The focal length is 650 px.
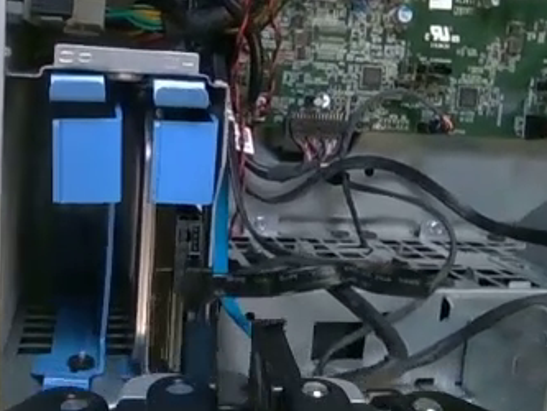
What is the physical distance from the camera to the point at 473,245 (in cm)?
38.2

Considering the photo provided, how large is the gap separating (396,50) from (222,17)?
12.1 cm

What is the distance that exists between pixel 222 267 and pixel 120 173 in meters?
0.086

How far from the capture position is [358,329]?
0.293 meters

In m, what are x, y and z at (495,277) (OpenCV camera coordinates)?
(0.105, 0.033, 0.332)

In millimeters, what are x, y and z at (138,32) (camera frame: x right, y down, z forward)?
(-57, -73, 267)

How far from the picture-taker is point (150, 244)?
206mm

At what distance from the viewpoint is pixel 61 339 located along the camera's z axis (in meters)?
0.255

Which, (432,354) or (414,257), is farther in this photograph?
(414,257)

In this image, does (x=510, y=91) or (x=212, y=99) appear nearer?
(x=212, y=99)

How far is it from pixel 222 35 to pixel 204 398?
0.202 metres

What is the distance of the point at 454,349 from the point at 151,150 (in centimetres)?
17.9

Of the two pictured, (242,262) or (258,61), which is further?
(242,262)

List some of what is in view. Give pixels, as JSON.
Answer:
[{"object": "black disk wire connector", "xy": [199, 277]}]

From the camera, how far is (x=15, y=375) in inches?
8.88

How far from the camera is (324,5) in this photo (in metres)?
0.341

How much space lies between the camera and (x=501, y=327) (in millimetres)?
288

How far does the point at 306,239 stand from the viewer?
37.3 cm
